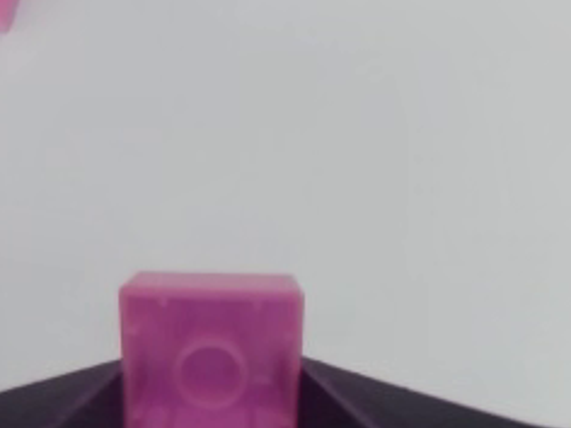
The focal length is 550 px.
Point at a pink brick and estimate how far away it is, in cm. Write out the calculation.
Position in the image: (209, 325)
Opposite edges: (124, 365), (298, 365)
Size in the image = 298 - 124 = 174 px
True size ~ 3.0 cm
Depth = focal length * true size / size in the image = 550 * 3.0 / 174 = 9.5 cm
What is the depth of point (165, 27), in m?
0.20
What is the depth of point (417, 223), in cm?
18.9
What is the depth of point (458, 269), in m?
0.19
